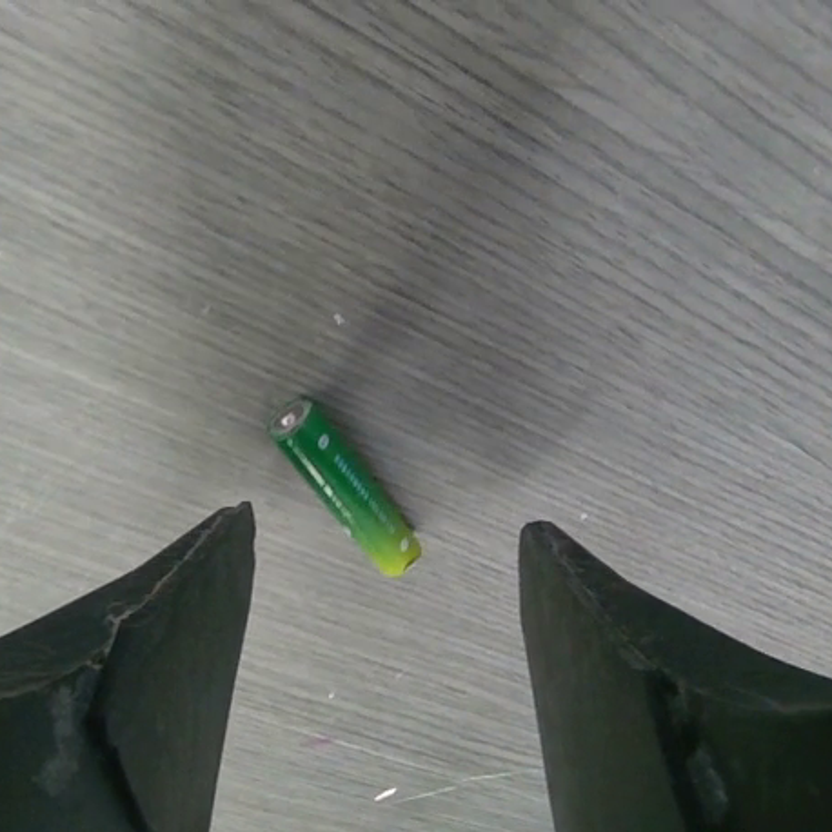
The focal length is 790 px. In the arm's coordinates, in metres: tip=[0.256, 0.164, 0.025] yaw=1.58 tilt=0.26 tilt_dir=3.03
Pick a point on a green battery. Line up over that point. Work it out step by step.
Green battery: pixel (311, 444)
Where the gripper would land: (382, 501)
Offset right in the picture ≈ -0.013 m
Offset up in the picture ≈ 0.015 m
Picture right, in the arm's axes = (cos(yaw), sin(yaw)) = (cos(1.58), sin(1.58)) = (-0.009, 1.000)
Picture up, in the arm's axes = (-sin(yaw), cos(yaw)) = (-1.000, -0.009)
Move = offset right × picture right + offset up × picture up = -0.013 × (-0.009, 1.000) + 0.015 × (-1.000, -0.009) = (-0.015, -0.013) m
Goal = tip + move = (0.256, 0.164) + (-0.015, -0.013) = (0.241, 0.151) m
Distance to move = √((-0.015)² + (-0.013)²) = 0.01985 m
Lined up to begin with (within 0.02 m)? 0.01985 < 0.02, so yes
